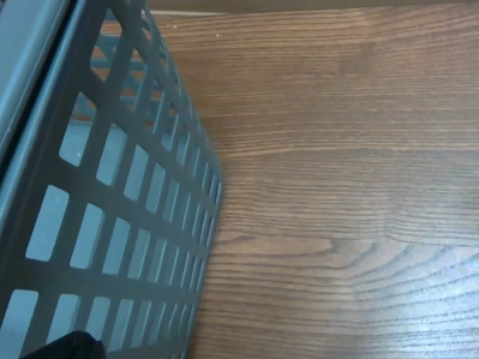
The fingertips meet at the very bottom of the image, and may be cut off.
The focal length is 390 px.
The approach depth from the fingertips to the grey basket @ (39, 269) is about 4 centimeters.
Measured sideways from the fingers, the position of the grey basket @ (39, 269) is 8 centimeters to the left.
